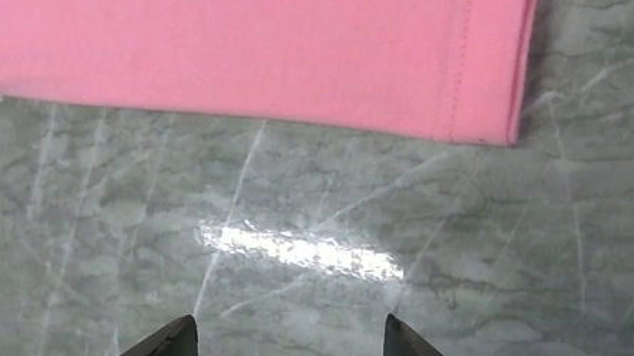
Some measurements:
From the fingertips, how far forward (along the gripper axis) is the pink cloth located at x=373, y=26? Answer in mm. about 93 millimeters
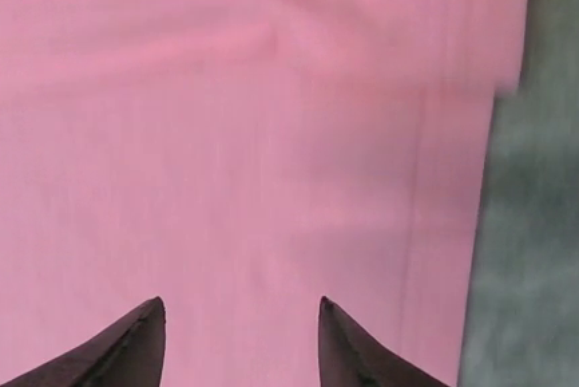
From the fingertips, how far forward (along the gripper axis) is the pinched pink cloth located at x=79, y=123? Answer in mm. about 104 millimeters
